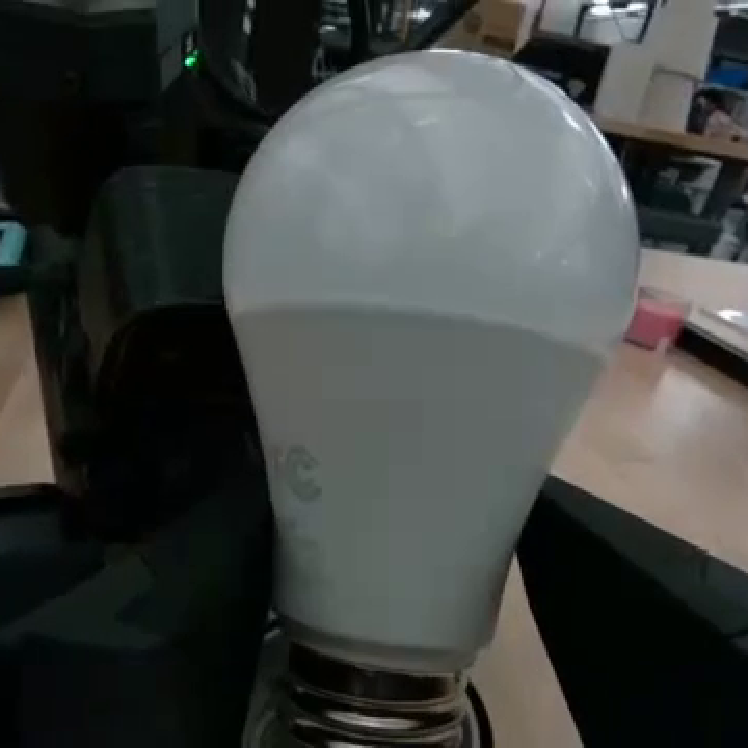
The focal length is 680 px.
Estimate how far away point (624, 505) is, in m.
0.322
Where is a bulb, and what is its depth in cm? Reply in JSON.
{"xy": [435, 248], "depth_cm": 7.0}
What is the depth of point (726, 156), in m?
2.193
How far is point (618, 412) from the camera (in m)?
0.430
